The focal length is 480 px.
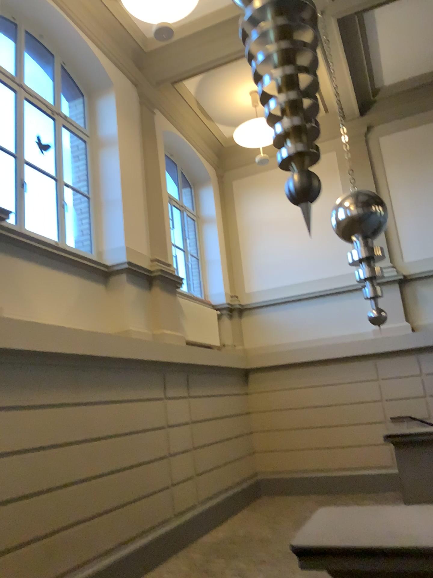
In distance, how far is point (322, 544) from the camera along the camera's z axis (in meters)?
1.50

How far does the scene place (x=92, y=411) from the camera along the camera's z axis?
164 inches

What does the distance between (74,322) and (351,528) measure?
383 cm

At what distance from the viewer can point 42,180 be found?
16.2ft

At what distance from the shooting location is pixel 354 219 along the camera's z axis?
4980 millimetres

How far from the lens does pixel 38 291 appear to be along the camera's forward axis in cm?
443

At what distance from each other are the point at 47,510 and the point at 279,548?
2.18 meters

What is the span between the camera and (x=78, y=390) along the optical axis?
4.04 meters

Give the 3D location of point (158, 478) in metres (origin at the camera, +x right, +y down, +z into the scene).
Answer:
(-0.58, 1.98, 4.87)

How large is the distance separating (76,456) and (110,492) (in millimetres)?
559

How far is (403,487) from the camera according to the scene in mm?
4602

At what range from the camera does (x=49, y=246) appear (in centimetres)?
461

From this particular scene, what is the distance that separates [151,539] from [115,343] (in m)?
1.91

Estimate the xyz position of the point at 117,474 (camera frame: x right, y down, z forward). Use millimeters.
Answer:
(-881, 1715, 4312)

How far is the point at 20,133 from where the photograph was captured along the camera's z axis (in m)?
4.62

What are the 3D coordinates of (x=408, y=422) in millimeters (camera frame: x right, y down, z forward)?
(1872, 1354, 4672)
